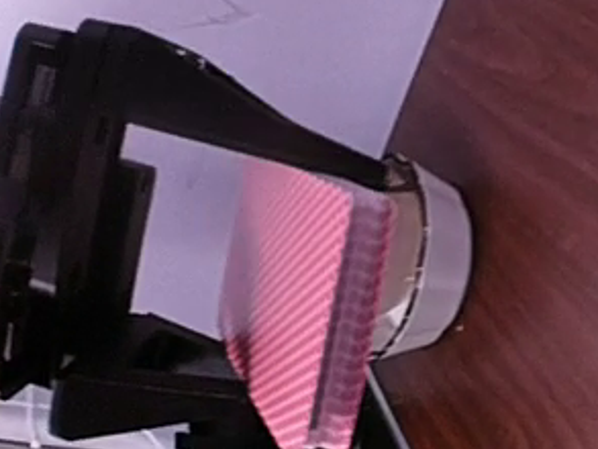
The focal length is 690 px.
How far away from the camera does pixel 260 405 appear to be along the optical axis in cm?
18.1

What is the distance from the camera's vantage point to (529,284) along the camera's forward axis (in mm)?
373

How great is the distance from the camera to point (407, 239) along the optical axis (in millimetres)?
416

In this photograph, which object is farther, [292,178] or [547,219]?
[547,219]

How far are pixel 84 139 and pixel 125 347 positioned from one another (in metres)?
0.068

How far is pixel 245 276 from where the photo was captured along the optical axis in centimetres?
20.5

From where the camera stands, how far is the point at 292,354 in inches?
6.33

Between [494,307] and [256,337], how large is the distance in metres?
0.250

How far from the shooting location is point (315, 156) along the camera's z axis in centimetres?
17.6

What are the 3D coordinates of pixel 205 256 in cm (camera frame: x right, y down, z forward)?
(-9.2, 3.0, 67.5)

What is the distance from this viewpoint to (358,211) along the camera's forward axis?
0.479ft

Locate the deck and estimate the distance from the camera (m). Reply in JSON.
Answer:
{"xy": [307, 315], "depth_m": 0.156}

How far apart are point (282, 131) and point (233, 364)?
0.075 metres

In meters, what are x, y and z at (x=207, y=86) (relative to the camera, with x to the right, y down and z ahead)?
(-0.023, -0.034, 0.169)

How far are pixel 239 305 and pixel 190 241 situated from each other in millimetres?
467

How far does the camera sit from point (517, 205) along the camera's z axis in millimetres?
397

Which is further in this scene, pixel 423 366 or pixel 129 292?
pixel 423 366

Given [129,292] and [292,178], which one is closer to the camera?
[292,178]
